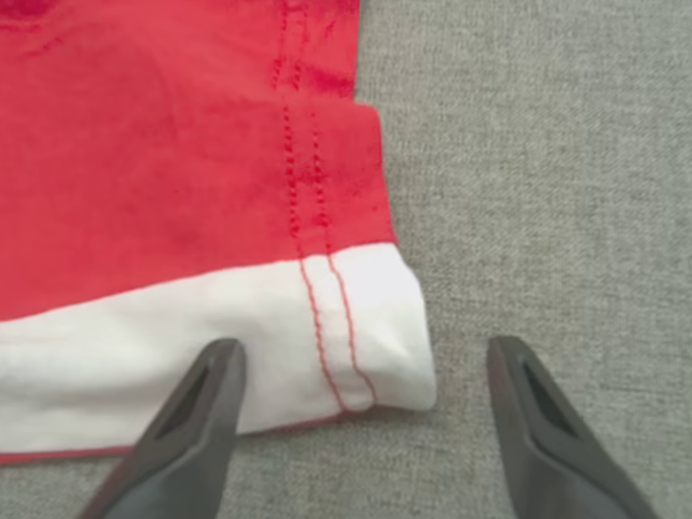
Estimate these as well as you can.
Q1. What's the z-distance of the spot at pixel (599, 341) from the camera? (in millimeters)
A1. 109 mm from the camera.

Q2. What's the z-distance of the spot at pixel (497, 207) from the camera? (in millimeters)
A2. 124 mm from the camera.

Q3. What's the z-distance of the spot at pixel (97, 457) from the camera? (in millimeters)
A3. 114 mm from the camera.

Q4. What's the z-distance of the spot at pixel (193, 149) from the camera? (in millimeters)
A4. 116 mm from the camera.

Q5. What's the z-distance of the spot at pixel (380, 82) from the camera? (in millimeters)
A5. 142 mm from the camera.

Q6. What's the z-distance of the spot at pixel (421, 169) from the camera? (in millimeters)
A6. 130 mm from the camera.

